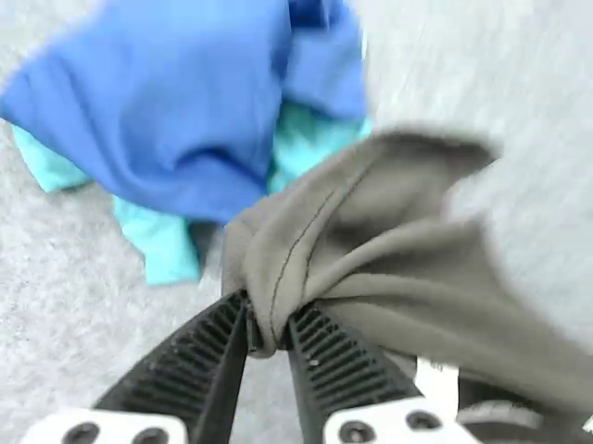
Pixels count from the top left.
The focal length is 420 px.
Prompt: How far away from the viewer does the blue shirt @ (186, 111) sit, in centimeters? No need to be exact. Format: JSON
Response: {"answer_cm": 26}

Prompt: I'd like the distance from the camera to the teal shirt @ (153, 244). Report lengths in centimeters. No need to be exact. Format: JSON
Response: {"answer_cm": 28}

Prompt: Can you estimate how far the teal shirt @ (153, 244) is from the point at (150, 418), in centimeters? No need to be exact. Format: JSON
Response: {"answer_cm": 22}

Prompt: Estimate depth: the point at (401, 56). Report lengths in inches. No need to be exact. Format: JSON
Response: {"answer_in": 13}

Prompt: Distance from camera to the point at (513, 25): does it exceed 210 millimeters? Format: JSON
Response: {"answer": true}

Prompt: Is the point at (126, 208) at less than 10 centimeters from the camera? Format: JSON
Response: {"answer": false}

